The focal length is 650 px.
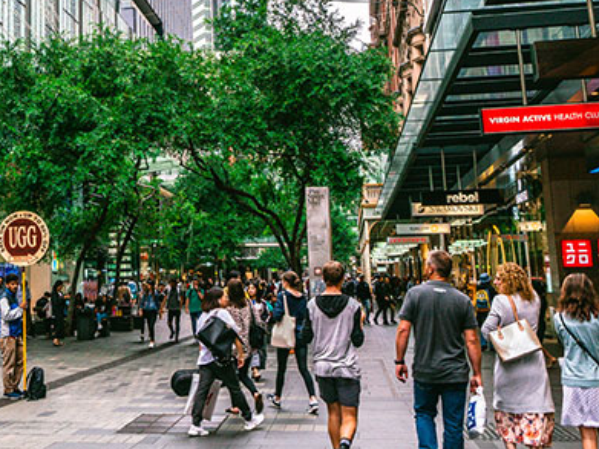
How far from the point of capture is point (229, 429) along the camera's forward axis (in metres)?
7.48

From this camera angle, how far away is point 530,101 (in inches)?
575

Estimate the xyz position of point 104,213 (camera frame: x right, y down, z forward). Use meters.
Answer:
(-6.12, -0.34, 19.63)

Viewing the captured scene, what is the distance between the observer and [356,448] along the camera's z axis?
6598mm

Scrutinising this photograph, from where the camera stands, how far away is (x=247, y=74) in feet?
55.6

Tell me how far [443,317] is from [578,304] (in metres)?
1.09

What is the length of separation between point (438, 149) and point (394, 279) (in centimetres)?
1043

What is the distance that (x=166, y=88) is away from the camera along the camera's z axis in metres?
17.7

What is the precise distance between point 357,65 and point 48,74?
29.3 ft

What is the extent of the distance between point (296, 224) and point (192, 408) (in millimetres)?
12812

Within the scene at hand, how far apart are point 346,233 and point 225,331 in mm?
42439

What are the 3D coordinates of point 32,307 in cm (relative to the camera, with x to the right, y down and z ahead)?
(-1002, 310, 2307)

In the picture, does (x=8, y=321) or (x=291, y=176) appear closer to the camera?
(x=8, y=321)

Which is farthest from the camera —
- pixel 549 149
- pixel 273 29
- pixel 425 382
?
pixel 273 29

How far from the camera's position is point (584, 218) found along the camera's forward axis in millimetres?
15887

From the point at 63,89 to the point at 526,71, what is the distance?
10.9 metres

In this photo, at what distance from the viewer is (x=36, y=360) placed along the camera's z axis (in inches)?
552

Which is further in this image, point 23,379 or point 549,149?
point 549,149

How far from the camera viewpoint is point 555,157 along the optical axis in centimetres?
1585

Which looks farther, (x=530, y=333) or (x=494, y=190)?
(x=494, y=190)

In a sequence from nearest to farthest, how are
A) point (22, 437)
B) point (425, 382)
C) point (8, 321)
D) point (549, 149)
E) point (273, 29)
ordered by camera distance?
point (425, 382), point (22, 437), point (8, 321), point (549, 149), point (273, 29)

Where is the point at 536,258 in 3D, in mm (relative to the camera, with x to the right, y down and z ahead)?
(5597, 836, 16962)

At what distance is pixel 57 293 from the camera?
63.4ft
